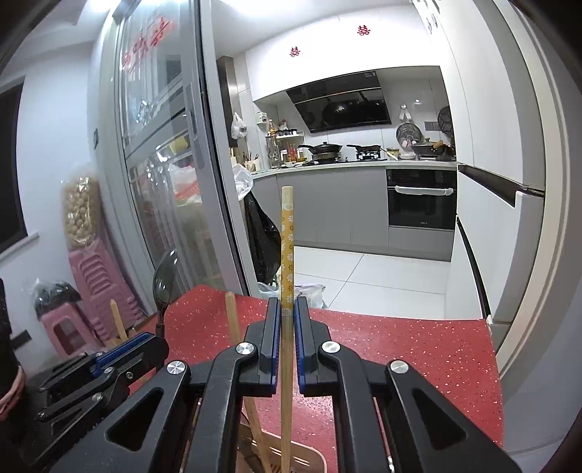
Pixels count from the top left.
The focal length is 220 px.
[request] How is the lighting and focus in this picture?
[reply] The scene is brightly lit and mostly in sharp focus, with the white floor and upper cabinets looking very bright.
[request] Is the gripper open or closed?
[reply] The two dark jaws in front look nearly closed, with a narrow gap between them where a wooden stick shows.
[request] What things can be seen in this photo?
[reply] There are long wooden utensils in a holder, a speckled red surface, stacked pink stools, a glass sliding door, and a kitchen with cabinets, a range hood, a stove with pans and a built-in oven.
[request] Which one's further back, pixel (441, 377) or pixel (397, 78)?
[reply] pixel (397, 78)
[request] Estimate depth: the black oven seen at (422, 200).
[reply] approx. 4.6 feet
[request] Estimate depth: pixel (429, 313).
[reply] approx. 3.5 feet
